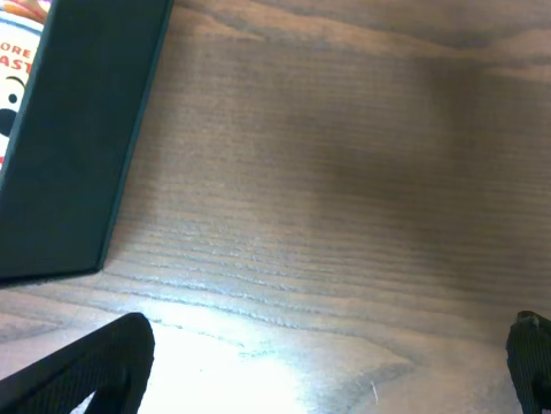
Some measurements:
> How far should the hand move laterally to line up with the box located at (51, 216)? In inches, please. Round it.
4 in to the left to line up with the box located at (51, 216).
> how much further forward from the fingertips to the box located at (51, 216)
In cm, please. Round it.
Looks like 6 cm.
